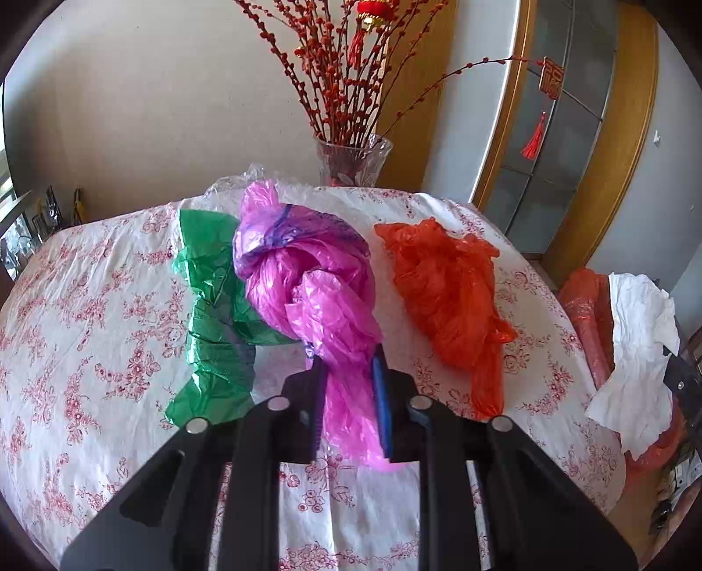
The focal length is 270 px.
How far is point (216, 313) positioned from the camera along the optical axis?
0.13 m

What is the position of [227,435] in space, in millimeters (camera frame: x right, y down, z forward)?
(-37, 46, 68)

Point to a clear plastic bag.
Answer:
[233,180]

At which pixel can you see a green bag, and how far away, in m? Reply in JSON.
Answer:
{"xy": [211, 308], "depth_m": 0.130}

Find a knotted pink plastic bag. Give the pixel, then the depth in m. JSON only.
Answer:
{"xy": [307, 281], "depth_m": 0.108}

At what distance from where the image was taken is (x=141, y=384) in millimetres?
127

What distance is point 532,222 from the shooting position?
1248mm

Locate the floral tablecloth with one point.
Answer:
(88, 308)

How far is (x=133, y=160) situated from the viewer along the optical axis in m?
0.53

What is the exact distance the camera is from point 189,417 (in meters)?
0.10

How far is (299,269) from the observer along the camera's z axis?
11.4 centimetres

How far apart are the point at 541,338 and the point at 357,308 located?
0.19 m

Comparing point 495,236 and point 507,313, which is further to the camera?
point 495,236

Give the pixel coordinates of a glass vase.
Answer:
(351, 163)

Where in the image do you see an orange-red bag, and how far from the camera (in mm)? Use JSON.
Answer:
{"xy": [443, 290], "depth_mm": 165}

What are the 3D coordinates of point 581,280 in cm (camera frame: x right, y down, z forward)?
(28.3, -0.8, 23.8)

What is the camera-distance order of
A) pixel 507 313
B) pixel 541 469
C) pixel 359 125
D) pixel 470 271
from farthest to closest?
pixel 359 125
pixel 507 313
pixel 470 271
pixel 541 469

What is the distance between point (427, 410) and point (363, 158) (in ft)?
1.32

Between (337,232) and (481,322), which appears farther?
(481,322)

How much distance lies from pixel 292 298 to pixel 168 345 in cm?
11.2

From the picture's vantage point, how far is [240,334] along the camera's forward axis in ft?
0.45

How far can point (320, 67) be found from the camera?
10.66 inches

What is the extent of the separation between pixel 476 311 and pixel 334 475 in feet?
0.41
